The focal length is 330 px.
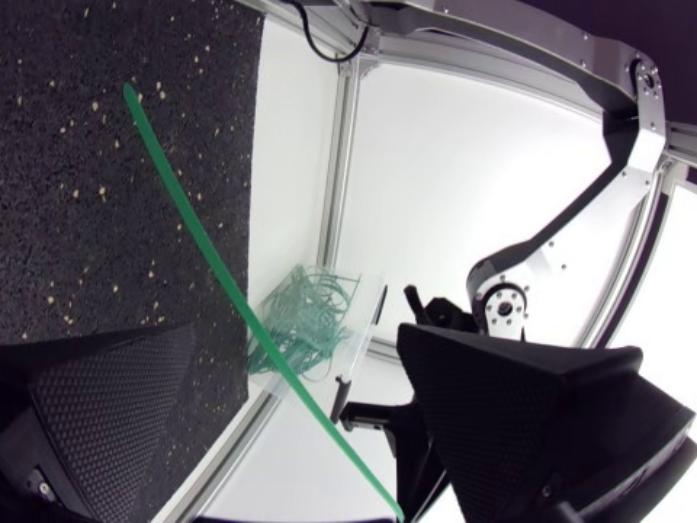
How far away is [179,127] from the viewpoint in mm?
222

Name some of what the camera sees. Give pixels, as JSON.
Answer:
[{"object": "tie", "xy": [218, 269]}]

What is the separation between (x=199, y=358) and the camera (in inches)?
13.76

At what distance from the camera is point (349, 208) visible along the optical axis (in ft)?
2.51

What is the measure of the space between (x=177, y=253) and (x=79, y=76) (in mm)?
179

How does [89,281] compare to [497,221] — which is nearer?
[89,281]

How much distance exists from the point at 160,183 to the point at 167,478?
14.86 inches

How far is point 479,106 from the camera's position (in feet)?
1.95

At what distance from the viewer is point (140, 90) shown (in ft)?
0.56

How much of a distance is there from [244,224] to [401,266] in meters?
0.49

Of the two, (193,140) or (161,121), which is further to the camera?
(193,140)

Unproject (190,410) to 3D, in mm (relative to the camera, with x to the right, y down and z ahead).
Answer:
(-192, 193, 353)

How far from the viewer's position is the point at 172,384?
0.09 metres

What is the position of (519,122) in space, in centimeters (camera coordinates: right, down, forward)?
(36.8, -28.0, 58.4)

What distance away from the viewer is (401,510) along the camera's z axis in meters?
0.17

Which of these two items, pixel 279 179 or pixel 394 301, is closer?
pixel 279 179

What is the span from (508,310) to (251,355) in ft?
1.26

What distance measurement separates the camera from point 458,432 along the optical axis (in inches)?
3.16
